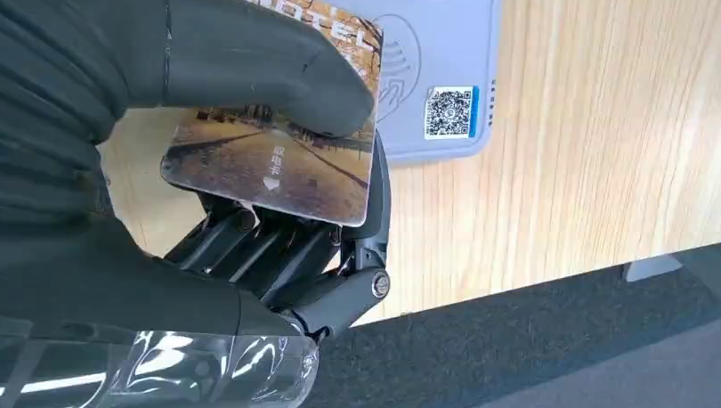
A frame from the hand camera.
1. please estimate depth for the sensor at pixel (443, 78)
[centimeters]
I'd say 15.8 cm.
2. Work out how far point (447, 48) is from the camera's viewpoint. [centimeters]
It's 15.5 cm away.
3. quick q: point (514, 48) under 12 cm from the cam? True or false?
False.
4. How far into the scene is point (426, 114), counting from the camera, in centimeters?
It's 16.1 cm away.
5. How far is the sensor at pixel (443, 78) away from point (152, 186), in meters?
It comes to 0.139 m.
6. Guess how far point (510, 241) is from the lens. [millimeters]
I'd say 229 mm.
